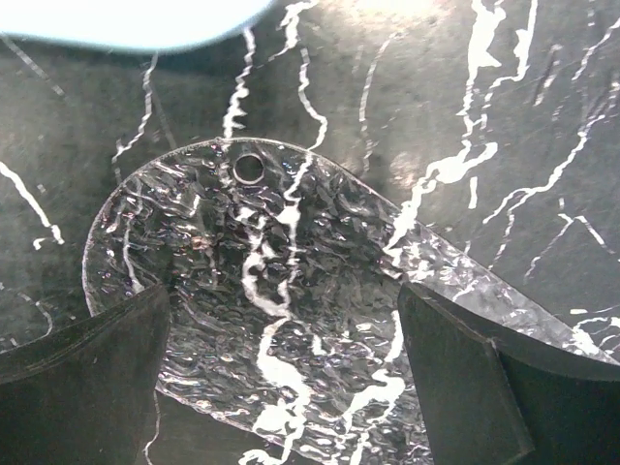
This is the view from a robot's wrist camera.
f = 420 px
Give the depth of the spot at (473, 79) relative to the camera. I need it in meters. Answer in JSON. Answer: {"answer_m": 0.130}
what's the real distance the spot at (223, 175) to the spot at (570, 103)
I need it in meters. Answer in JSON. Answer: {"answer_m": 0.113}
From where this photo was taken, how far away is the spot at (21, 252) in meters? Answer in JSON. Answer: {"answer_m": 0.141}
the depth at the spot at (241, 335) in meters? Answer in JSON. Answer: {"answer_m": 0.164}
which of the spot at (347, 236) and the spot at (94, 119) does the camera see from farther away
Answer in JSON. Answer: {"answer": "spot at (347, 236)"}
Looking at this photo, what's the depth of the spot at (223, 175) in meters? Answer in JSON. Answer: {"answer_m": 0.136}
In three-dimensional space, how far apart are the spot at (473, 79) and the spot at (94, 119) in meters? Answer in JSON. Answer: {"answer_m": 0.116}
